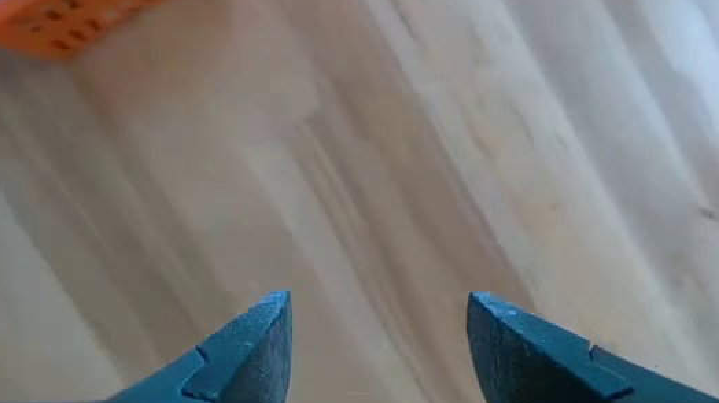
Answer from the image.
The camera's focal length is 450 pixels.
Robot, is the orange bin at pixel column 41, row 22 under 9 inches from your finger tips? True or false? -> True
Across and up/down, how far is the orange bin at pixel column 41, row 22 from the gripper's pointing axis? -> Left: 4.1 inches and up: 2.7 inches
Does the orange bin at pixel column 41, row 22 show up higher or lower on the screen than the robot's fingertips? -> Higher
